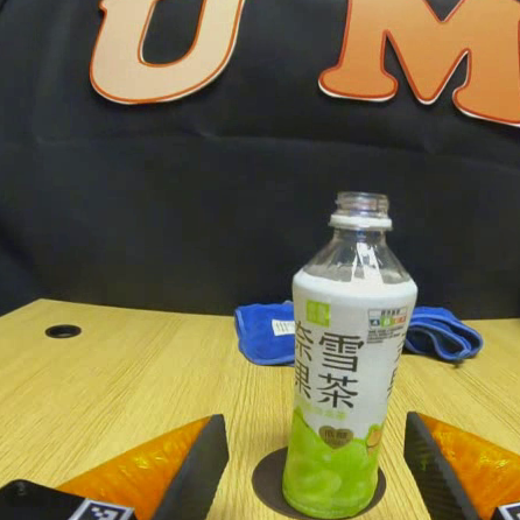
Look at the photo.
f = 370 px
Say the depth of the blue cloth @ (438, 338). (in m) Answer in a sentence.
Seen from the camera, the blue cloth @ (438, 338) lies at a depth of 0.441 metres.
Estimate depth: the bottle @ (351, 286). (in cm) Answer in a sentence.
Relative to the camera, the bottle @ (351, 286) sits at a depth of 14.4 centimetres.
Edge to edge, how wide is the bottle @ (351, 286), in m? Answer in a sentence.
A grasp on the bottle @ (351, 286) requires a jaw opening of about 0.046 metres.
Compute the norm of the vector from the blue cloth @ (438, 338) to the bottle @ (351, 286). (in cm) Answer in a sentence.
In the real scene, the blue cloth @ (438, 338) and the bottle @ (351, 286) are separated by 34.5 centimetres, point to point.
